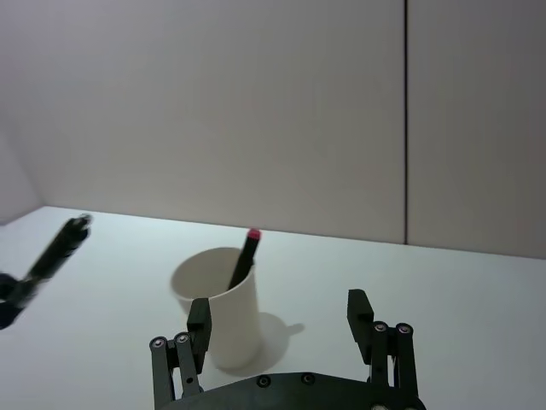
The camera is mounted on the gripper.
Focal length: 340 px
Input: Compared with the surface at (154, 223), is the surface at (225, 311) closer to the camera? (Y/N)
Output: Y
Input: How far does the surface at (526, 333) lie from the point of view of this shot, in mm?
Output: Close to 366 mm.
Input: how far away is the surface at (537, 252) from the camera in this shot
Give it in mm.
Output: Approximately 437 mm.
Input: Which is the more faraway one, the surface at (247, 336) or the surface at (439, 182)?
Output: The surface at (439, 182) lies farther out.
Input: Could you estimate how far the surface at (401, 85) is from the camera, in mm?
Output: Looks like 405 mm.
Input: Q: distance between the surface at (439, 182) and the surface at (526, 333), in mm?
Output: About 196 mm.
Input: Tell me the distance between the surface at (537, 252) and the surface at (225, 311). Give it in mm.
Output: Best guess: 411 mm.
